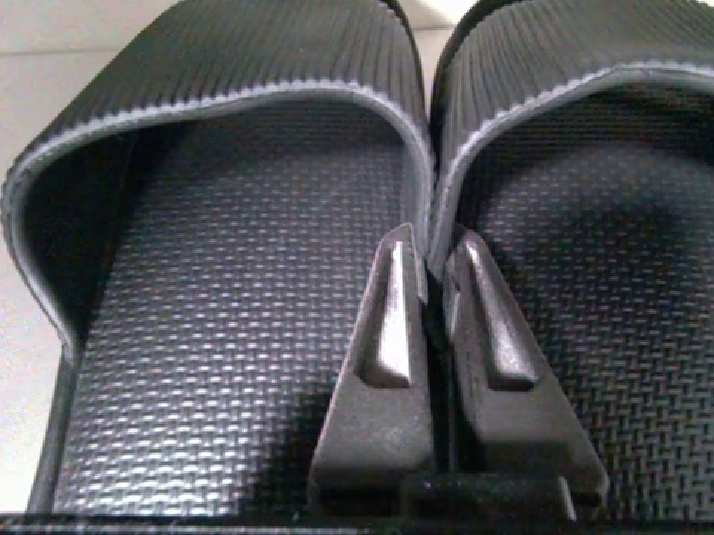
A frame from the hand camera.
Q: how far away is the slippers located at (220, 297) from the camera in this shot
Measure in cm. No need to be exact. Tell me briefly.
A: It's 13 centimeters away.
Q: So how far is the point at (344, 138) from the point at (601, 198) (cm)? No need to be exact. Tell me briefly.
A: About 8 centimeters apart.
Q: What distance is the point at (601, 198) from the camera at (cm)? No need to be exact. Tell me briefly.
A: Maybe 13 centimeters.
